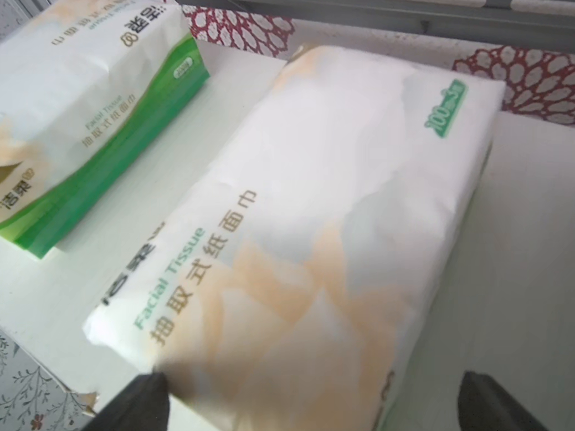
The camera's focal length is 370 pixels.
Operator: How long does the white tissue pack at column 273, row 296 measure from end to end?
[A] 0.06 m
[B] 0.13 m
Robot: B
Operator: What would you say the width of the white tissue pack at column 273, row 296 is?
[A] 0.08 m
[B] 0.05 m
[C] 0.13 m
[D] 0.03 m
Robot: A
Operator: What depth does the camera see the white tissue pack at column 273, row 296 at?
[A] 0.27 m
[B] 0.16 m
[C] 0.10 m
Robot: C
